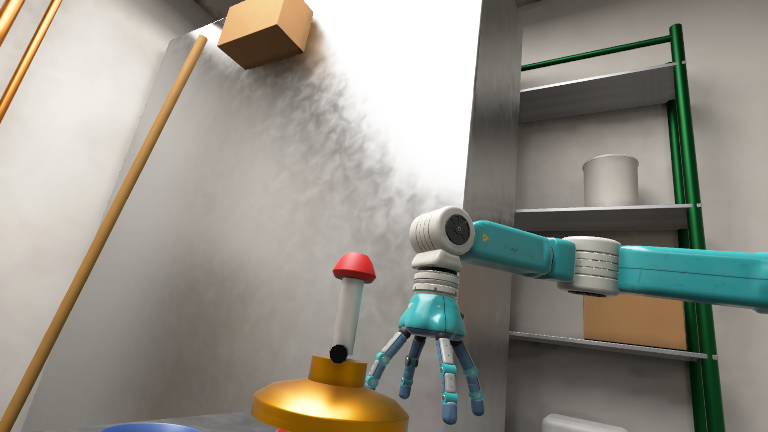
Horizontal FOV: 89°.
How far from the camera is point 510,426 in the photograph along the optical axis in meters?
1.63

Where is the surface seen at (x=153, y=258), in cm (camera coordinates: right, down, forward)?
(-99.5, 18.3, 169.3)

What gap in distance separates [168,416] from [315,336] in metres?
0.65

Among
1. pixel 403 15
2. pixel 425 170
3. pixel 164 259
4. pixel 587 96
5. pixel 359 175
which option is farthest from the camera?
pixel 587 96

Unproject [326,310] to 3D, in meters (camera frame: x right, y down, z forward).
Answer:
(-0.172, 0.283, 1.173)

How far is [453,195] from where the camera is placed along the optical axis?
1.10 meters

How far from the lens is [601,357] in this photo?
5.115 feet

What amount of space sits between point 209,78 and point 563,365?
2119 mm

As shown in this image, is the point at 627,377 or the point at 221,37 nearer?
the point at 627,377

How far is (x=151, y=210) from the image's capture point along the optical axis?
1.83 m

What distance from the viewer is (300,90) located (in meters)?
1.59

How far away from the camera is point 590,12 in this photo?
6.871 feet

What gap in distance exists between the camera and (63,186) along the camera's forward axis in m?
1.99

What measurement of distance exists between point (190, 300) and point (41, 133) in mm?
1268

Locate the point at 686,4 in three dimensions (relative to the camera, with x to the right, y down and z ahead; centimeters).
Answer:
(143.9, -100.6, 186.6)

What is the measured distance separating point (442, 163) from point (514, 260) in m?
0.62

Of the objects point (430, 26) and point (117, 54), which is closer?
point (430, 26)

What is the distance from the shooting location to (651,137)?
1743 millimetres

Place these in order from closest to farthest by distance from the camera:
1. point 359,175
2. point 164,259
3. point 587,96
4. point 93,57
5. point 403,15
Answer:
1. point 359,175
2. point 403,15
3. point 164,259
4. point 587,96
5. point 93,57

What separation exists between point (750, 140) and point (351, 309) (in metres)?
1.94

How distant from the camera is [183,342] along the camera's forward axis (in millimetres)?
1425

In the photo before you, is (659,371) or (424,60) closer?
(424,60)

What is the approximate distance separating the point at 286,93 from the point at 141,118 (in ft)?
3.67
